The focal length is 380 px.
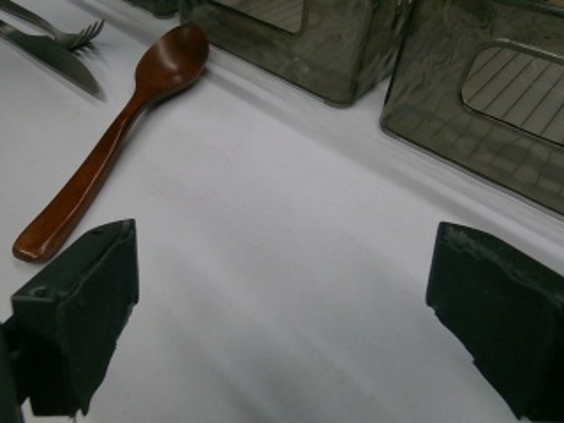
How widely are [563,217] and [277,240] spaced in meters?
0.12

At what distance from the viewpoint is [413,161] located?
19.4cm

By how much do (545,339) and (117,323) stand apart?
0.08 metres

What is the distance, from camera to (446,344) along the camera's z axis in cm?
13.4

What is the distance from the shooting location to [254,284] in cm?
14.5

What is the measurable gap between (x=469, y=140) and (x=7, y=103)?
0.25m

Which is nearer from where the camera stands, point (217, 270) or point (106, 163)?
point (217, 270)

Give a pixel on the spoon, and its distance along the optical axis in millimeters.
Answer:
[111, 143], 181 millimeters

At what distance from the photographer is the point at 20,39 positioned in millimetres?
255

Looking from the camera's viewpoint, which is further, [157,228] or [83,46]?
[83,46]

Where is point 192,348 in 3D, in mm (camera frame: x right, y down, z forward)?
(-30, 46, 127)

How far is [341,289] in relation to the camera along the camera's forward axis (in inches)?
5.72

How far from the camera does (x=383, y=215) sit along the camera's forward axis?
0.556 feet

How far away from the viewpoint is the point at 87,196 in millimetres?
164

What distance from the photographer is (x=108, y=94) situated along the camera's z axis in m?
0.22

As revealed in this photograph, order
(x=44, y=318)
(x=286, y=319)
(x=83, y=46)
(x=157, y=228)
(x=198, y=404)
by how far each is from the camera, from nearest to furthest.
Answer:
(x=44, y=318) → (x=198, y=404) → (x=286, y=319) → (x=157, y=228) → (x=83, y=46)

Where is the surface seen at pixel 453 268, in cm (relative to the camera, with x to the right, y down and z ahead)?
(3.8, 1.3, 8.9)

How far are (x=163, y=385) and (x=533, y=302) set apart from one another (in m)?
0.10
